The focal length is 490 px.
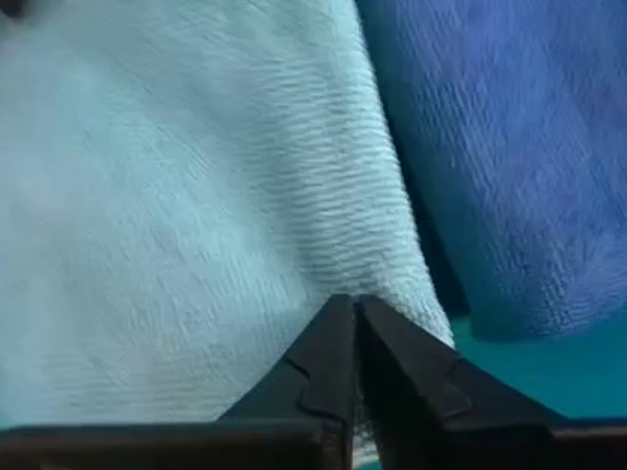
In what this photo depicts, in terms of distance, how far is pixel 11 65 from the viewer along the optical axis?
0.121 metres

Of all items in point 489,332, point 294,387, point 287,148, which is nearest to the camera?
point 294,387

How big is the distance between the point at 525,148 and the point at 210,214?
0.284 feet

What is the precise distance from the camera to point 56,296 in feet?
0.400

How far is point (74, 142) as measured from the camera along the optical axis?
0.120m

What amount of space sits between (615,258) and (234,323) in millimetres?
104

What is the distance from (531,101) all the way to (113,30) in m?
0.109

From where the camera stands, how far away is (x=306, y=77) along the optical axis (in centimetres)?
11.0

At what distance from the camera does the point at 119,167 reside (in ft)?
0.388

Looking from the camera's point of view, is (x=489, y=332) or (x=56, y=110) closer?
(x=56, y=110)

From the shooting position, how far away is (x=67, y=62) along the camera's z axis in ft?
0.393

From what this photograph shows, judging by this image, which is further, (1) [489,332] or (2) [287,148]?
(1) [489,332]

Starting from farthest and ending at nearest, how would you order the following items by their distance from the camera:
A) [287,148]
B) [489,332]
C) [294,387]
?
[489,332] → [287,148] → [294,387]

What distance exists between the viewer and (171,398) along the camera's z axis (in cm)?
11.4

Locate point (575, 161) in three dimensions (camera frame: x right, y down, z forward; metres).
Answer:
(0.072, -0.020, 0.133)

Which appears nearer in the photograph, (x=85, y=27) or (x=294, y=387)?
(x=294, y=387)

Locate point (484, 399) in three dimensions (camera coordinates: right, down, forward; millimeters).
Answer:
(22, 21, 62)

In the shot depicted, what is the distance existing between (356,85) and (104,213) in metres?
0.067

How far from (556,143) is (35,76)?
0.449 feet

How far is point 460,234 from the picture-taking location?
137 mm

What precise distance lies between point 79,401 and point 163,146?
65mm

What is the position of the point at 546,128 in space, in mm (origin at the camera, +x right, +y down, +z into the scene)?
(64, -29, 133)

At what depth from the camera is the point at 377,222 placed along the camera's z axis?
0.108 m
